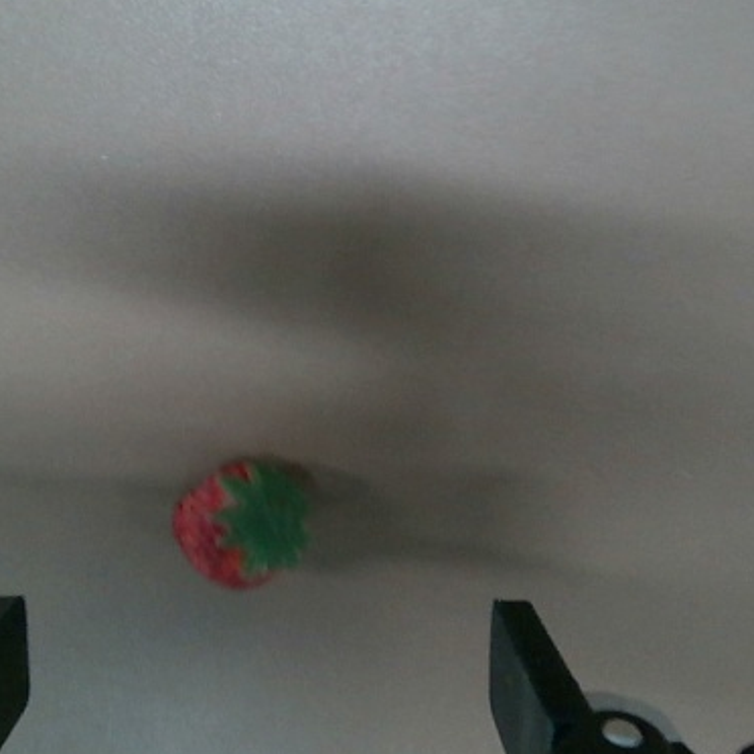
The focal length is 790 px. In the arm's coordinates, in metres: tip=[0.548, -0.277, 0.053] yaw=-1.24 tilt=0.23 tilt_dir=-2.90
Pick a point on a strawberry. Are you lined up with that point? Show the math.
Strawberry: at (238, 523)
Where the gripper would land: (274, 502)
Error right in the picture ~ -0.010 m
Error up in the picture ~ -0.003 m
Picture right, in the arm's axes = (cos(yaw), sin(yaw)) = (cos(-1.24), sin(-1.24)) = (0.325, -0.946)
Picture up, in the arm's axes = (-sin(yaw), cos(yaw)) = (0.946, 0.325)
Move = error right * picture right + error up * picture up = -0.010 * (0.325, -0.946) + (-0.003) * (0.946, 0.325) = (-0.006, 0.008) m
New position = tip + move = (0.548, -0.277) + (-0.006, 0.008) = (0.542, -0.269) m
Length of the move = sqrt((-0.006)**2 + 0.008**2) = 0.010 m
Lined up (within 0.02 m)? 0.010 < 0.02, so yes
